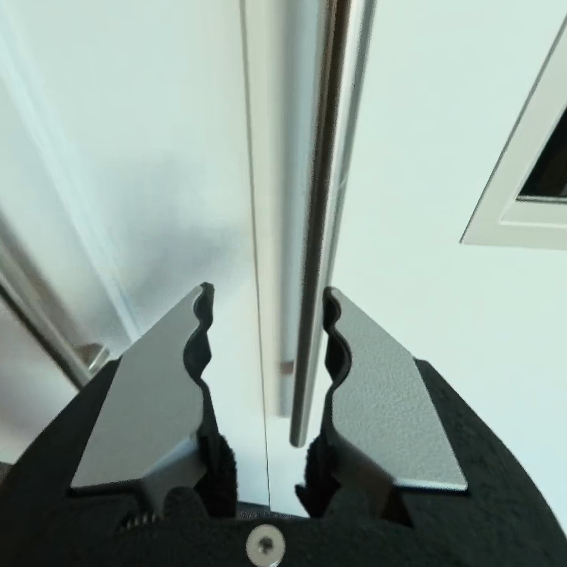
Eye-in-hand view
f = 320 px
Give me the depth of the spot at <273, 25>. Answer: Around 0.26 m.
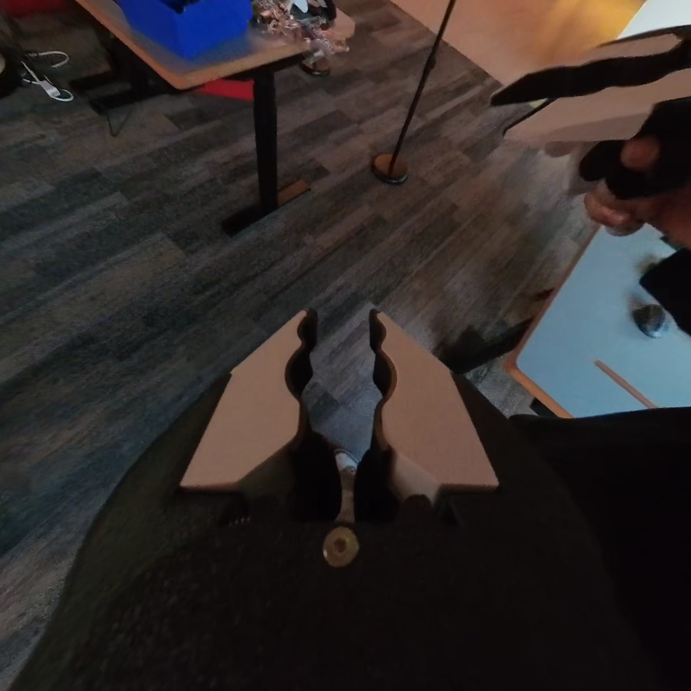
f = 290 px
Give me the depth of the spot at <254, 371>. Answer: Around 0.10 m.
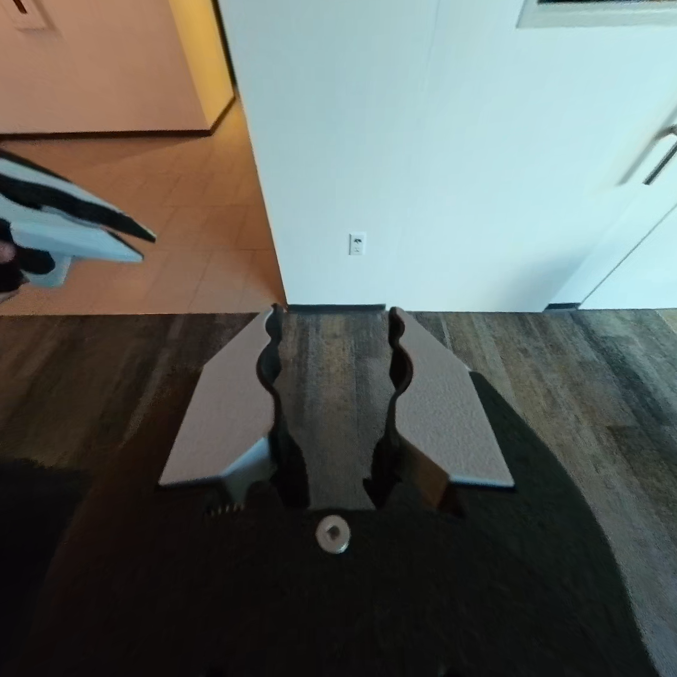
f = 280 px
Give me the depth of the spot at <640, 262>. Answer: Around 1.40 m.
